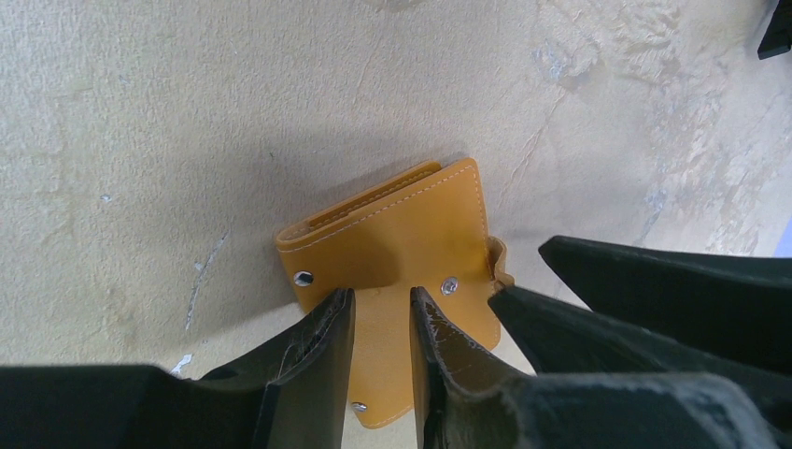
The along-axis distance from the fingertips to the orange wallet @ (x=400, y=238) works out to 1.8 cm.
